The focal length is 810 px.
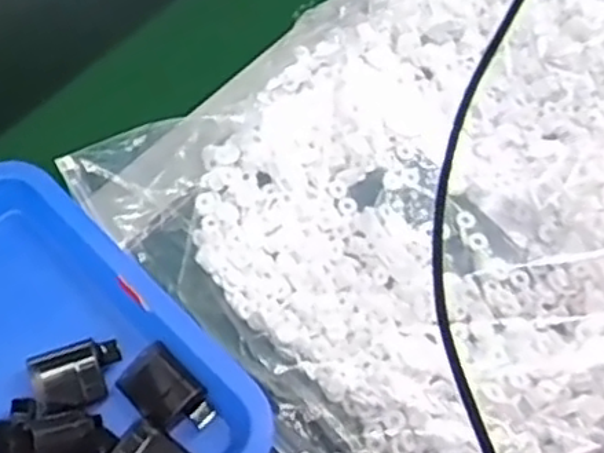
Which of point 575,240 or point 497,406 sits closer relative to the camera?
point 497,406

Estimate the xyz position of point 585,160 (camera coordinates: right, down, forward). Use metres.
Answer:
(0.192, -0.047, 0.599)

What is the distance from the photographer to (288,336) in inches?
21.22

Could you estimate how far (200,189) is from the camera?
1.904 feet

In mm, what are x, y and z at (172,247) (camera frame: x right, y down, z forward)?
(-88, 14, 544)

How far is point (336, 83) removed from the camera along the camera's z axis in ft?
2.015

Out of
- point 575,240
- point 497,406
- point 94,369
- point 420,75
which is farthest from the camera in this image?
point 420,75

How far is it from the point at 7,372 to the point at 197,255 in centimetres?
14.8

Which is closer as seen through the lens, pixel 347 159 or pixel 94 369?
pixel 94 369

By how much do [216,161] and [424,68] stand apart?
0.607 feet

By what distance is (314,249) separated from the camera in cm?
56.8

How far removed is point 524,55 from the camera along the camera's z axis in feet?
2.088

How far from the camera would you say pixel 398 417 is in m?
0.524

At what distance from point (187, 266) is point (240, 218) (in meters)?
0.055

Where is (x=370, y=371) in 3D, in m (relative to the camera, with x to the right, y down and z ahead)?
(0.041, 0.091, 0.532)

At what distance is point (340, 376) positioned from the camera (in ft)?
1.741

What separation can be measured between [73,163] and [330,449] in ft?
0.823

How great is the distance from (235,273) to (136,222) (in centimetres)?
7.6

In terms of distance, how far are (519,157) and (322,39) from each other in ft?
0.556

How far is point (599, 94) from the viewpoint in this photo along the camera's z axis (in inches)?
25.00

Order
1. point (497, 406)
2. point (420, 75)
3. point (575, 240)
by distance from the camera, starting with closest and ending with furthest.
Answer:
point (497, 406), point (575, 240), point (420, 75)

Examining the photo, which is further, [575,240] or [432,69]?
[432,69]

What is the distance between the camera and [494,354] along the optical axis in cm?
55.3
